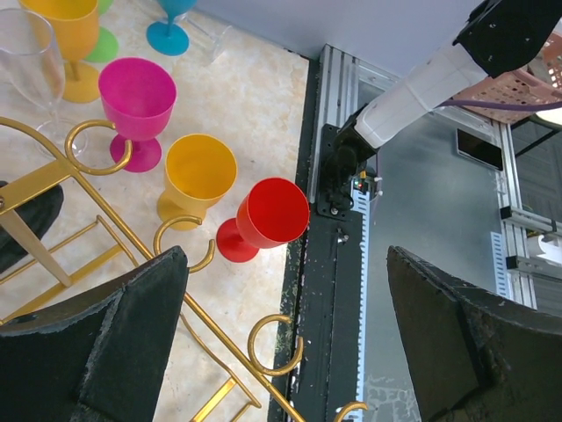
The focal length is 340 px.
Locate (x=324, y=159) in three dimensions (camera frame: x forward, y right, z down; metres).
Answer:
(0.667, 0.076, -0.101)

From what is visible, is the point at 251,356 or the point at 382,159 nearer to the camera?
the point at 251,356

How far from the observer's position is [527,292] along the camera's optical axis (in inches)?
30.87

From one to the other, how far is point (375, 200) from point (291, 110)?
247 mm

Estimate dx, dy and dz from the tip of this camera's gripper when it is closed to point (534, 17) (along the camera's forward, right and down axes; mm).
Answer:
(157, 223, -194)

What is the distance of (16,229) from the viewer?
0.20 metres

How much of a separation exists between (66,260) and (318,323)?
1.265 ft

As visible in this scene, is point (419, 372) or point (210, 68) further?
point (210, 68)

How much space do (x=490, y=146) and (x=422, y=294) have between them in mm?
950

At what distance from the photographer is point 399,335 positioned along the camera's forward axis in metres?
0.62

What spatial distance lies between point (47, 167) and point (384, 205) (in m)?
0.61

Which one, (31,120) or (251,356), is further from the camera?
(31,120)

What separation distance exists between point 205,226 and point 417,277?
465mm

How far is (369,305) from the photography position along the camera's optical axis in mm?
614

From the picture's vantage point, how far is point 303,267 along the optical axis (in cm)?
59.2

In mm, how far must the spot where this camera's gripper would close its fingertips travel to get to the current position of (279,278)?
430

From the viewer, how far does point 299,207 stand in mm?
448

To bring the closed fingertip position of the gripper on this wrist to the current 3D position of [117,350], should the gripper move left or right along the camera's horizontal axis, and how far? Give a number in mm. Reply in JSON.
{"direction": "left", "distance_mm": 45}

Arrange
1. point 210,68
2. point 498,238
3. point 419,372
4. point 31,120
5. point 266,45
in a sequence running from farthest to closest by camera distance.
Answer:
point 498,238, point 266,45, point 210,68, point 31,120, point 419,372

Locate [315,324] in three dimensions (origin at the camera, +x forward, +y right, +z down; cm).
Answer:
(56.6, 5.0, 18.7)

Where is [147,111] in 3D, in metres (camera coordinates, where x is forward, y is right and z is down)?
(0.470, -0.189, -0.138)

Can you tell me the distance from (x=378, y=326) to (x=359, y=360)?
0.07 meters

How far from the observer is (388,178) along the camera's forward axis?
2.387 feet

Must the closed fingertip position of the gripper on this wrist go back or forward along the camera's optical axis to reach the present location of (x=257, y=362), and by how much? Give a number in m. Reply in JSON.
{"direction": "forward", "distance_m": 0.047}

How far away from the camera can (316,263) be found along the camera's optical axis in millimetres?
601

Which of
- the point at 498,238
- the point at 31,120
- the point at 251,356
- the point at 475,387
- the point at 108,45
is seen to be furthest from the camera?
the point at 498,238

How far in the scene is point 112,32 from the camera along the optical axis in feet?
1.92
